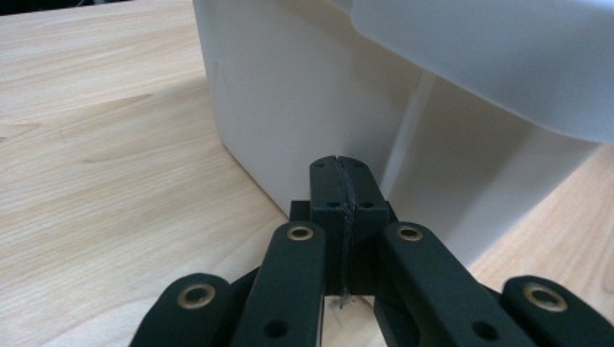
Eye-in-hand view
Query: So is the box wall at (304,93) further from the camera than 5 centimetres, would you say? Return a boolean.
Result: True
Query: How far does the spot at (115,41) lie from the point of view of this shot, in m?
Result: Roughly 0.297 metres.
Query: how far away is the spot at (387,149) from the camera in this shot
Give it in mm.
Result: Roughly 91 millimetres.
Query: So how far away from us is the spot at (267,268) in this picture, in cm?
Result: Roughly 6.2 centimetres.
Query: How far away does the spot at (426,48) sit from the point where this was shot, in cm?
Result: Roughly 6.5 centimetres.
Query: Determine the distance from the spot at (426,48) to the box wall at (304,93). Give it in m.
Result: Roughly 0.050 metres.
